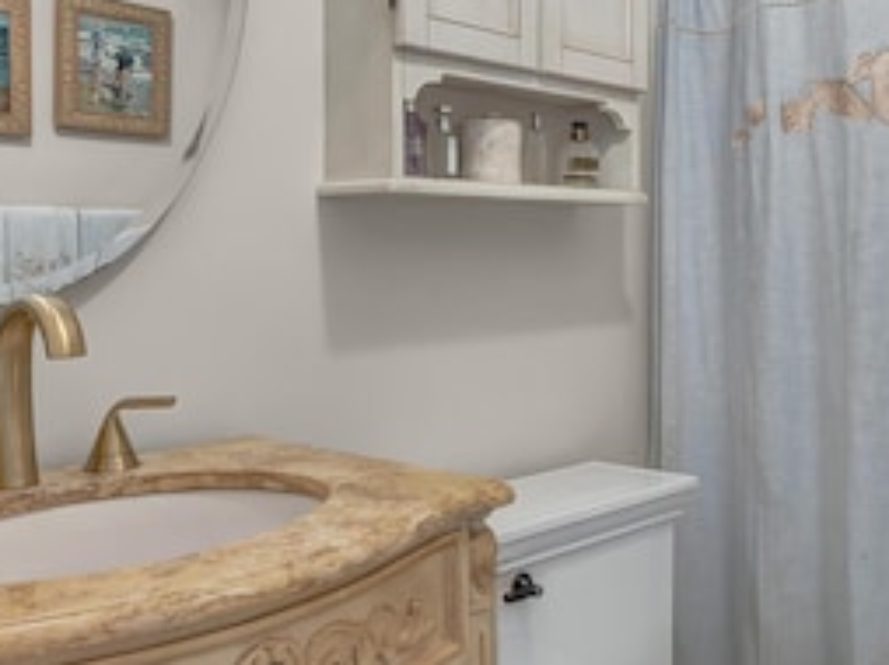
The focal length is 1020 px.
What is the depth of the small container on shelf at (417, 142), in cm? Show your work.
Endpoints: (413, 99), (413, 177)
Real span ≈ 11.7 cm
Span in the image = 177 - 99 = 78 px
Distance from the camera = focal length * real span / span in the image = 1020 * 11.7 / 78 = 153.0 cm
